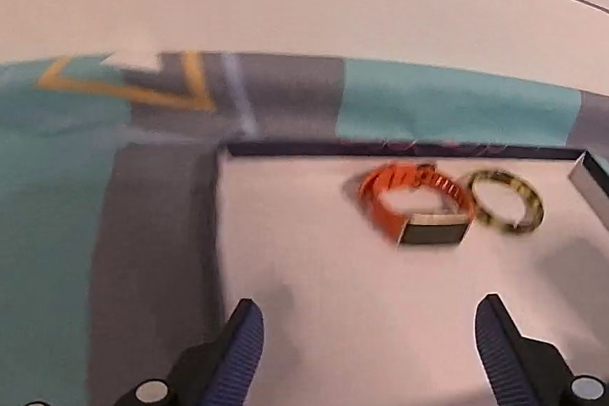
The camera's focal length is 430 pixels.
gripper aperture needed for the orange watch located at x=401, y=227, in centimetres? 7.2 centimetres
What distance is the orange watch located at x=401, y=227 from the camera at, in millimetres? 243 millimetres
